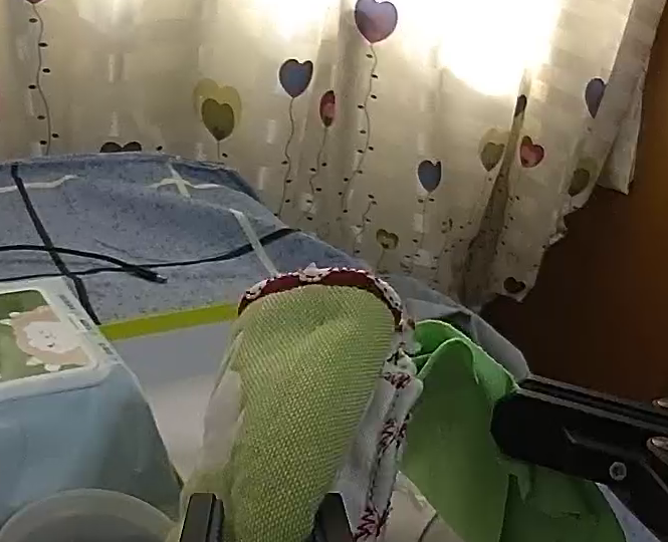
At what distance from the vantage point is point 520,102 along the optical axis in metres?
0.955

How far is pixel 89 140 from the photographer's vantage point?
0.625 metres

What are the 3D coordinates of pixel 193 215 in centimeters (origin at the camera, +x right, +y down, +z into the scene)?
(-12.0, -4.9, 52.2)

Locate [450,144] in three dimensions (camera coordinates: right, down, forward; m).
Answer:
(0.176, -0.192, 0.906)

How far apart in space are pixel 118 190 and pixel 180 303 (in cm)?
16.8

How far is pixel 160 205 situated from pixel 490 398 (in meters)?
0.417

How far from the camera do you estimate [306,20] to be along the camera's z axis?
689 millimetres

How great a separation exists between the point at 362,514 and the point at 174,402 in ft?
0.740

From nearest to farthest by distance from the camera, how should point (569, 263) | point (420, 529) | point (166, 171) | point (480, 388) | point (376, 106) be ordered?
point (480, 388), point (420, 529), point (166, 171), point (376, 106), point (569, 263)

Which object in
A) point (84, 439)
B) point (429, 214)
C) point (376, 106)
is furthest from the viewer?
point (429, 214)

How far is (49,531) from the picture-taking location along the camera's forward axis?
0.173m

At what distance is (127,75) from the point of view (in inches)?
23.48

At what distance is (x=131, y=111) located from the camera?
0.626 m

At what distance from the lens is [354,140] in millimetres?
872

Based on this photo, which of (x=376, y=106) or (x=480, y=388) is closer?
(x=480, y=388)

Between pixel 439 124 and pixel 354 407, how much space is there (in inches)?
31.71

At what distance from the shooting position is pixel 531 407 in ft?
0.520

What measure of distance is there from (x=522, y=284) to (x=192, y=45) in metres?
0.686

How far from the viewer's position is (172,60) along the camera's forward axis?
644mm

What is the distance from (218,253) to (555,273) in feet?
2.497

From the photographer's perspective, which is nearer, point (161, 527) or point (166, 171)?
point (161, 527)

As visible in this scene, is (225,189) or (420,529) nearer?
(420,529)

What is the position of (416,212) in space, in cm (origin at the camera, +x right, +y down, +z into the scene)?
(12.4, -8.9, 92.4)
